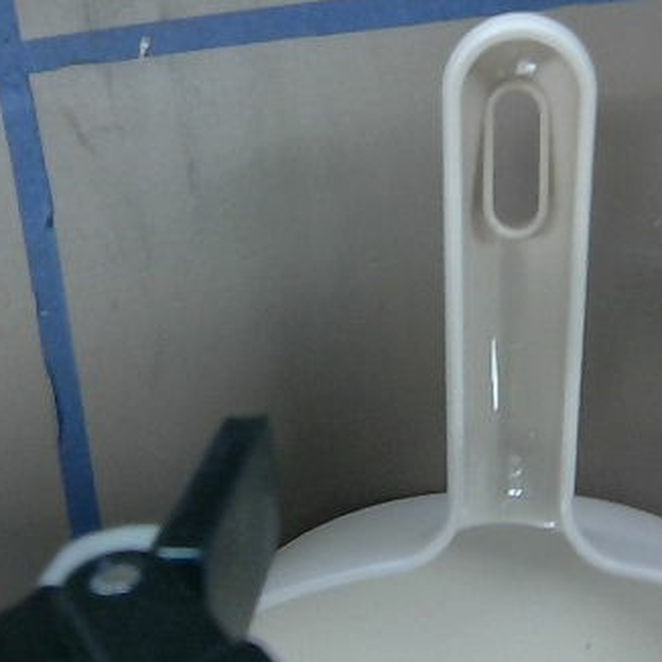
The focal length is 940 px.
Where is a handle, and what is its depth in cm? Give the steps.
Pixel: (492, 317)
Edges: (519, 15), (519, 522)
Span in pixels = 522 − 15 = 507 px
Actual span ≈ 15.1 cm
Distance from the camera = focal length × actual span / span in pixels = 940 × 15.1 / 507 = 28.0 cm
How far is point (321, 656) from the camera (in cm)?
27.9
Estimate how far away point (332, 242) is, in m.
0.282
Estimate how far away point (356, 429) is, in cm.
28.5
